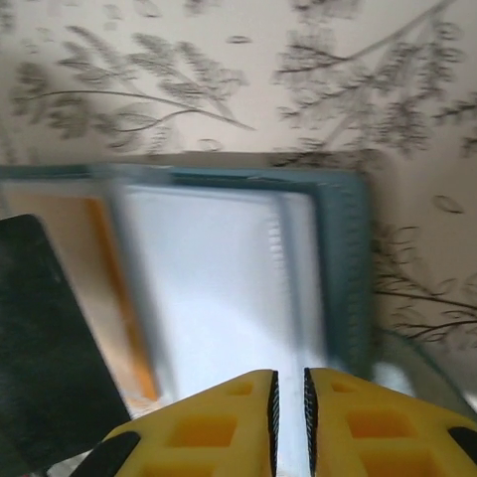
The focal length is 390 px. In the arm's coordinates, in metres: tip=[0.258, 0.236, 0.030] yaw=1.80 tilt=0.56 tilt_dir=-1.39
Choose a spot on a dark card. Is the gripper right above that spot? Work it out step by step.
Dark card: at (44, 401)
Where the gripper would land: (308, 365)
Gap right in the picture ≈ -0.069 m
Gap up in the picture ≈ -0.018 m
Picture right, in the arm's axes = (cos(yaw), sin(yaw)) = (cos(1.80), sin(1.80)) = (-0.227, 0.974)
Picture up, in the arm's axes = (-sin(yaw), cos(yaw)) = (-0.974, -0.227)
Move = gap right · picture right + gap up · picture up = -0.069 · (-0.227, 0.974) + (-0.018) · (-0.974, -0.227) = (0.033, -0.063) m
Target = tip + move = (0.258, 0.236) + (0.033, -0.063) = (0.291, 0.173) m
Distance to move = √(0.033² + (-0.063)²) = 0.071 m
Lined up (within 0.02 m)? 0.071 ≥ 0.02, so no
